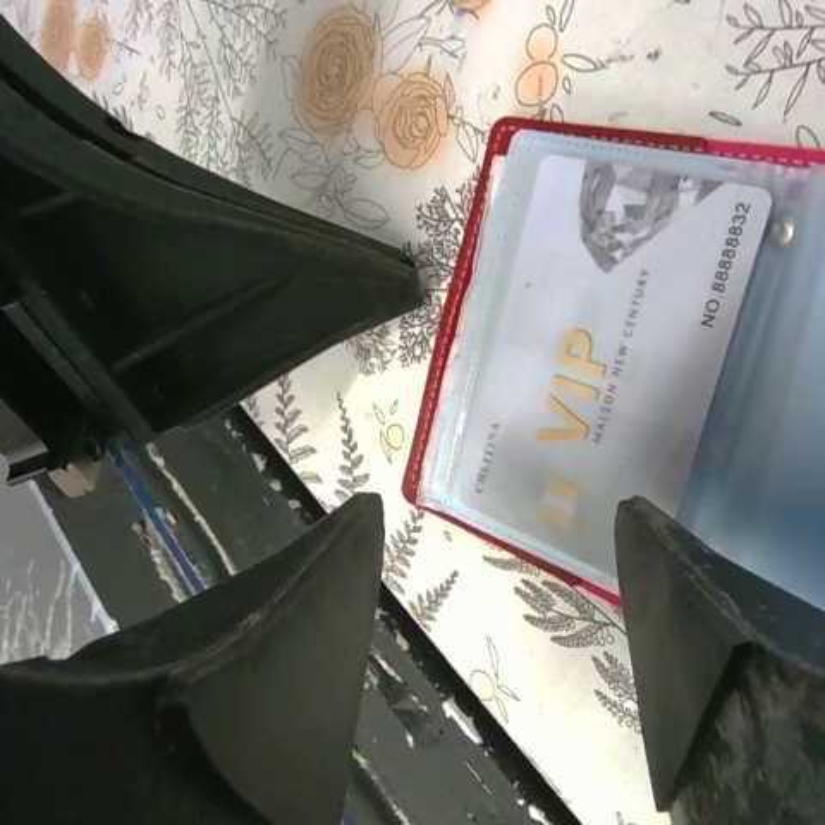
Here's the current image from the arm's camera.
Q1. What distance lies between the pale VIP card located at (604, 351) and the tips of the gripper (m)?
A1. 0.043 metres

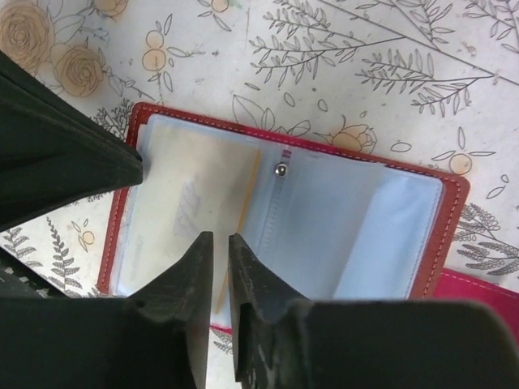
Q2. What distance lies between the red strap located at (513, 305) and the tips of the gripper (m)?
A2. 0.114 metres

